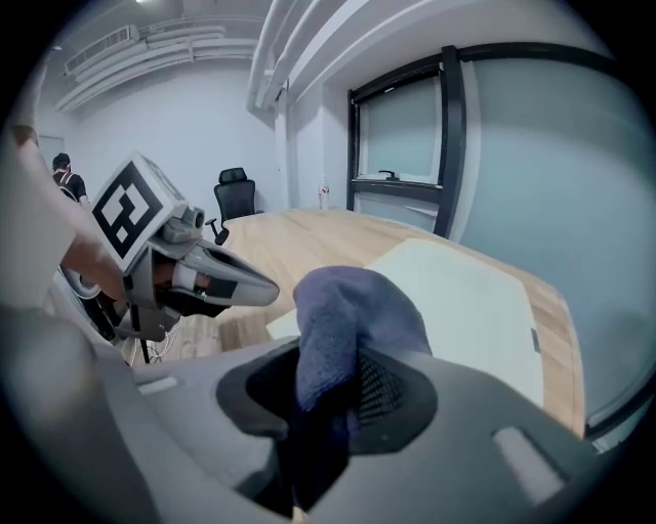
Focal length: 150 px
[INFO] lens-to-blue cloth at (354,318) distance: 9.6 cm
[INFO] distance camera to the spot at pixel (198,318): 20.2 cm
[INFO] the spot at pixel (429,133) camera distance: 69.3 cm
